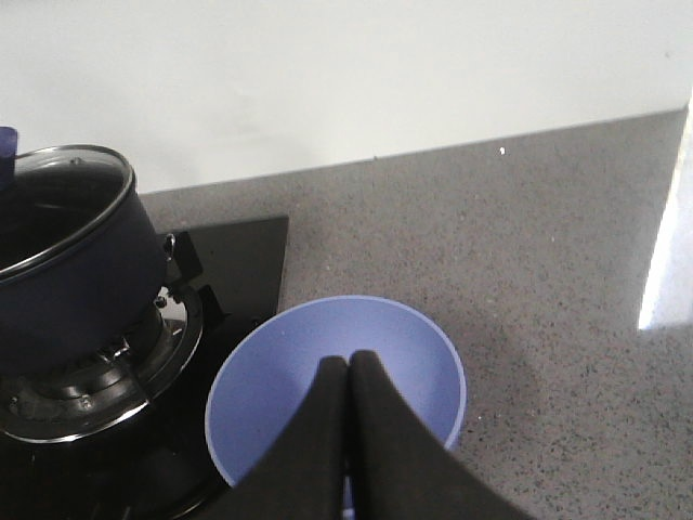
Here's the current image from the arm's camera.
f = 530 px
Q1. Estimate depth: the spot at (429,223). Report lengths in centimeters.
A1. 53.3 centimeters

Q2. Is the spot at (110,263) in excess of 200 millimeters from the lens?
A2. Yes

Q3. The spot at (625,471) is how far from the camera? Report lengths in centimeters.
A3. 31.3 centimeters

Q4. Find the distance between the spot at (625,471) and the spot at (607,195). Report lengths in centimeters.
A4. 29.1 centimeters

